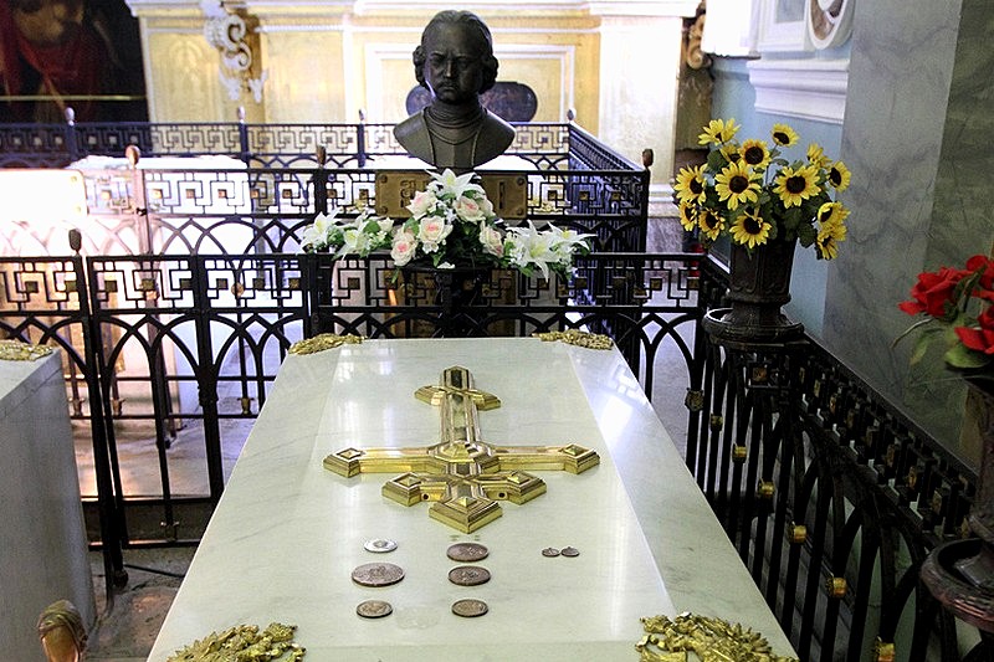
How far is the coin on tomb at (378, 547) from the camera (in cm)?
167.0
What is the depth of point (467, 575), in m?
1.57
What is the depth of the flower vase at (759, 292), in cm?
222.1
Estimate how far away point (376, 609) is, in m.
1.47
